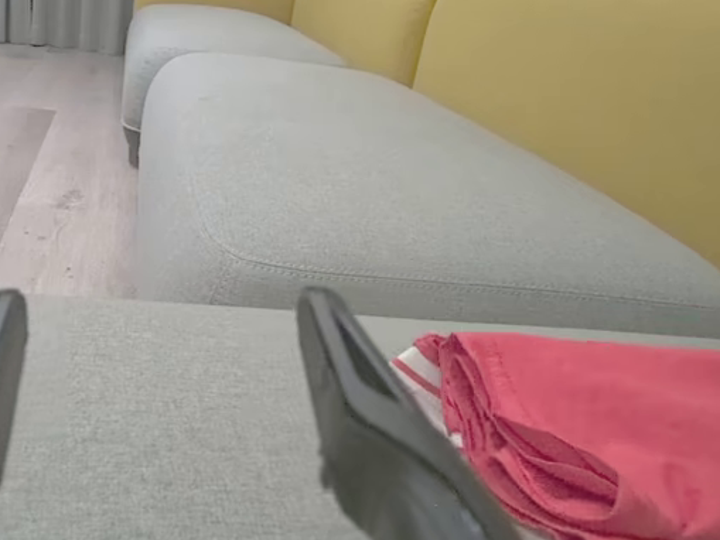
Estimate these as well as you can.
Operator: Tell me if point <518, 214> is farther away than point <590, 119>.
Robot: No
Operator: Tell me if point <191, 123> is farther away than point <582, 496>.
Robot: Yes
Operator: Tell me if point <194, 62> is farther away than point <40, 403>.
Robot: Yes
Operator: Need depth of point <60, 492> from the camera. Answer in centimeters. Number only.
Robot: 23.2
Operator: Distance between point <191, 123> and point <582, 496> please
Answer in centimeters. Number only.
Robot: 79.0
